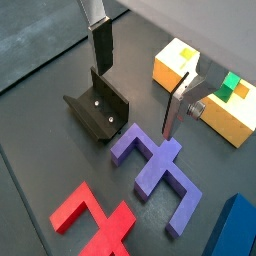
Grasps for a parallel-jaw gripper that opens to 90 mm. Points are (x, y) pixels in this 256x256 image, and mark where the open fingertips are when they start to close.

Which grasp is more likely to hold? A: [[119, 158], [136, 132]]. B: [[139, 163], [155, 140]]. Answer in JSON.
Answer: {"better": "B", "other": "finger_hits_object"}

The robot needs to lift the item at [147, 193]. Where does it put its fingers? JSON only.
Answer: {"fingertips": [[137, 165], [160, 200]]}

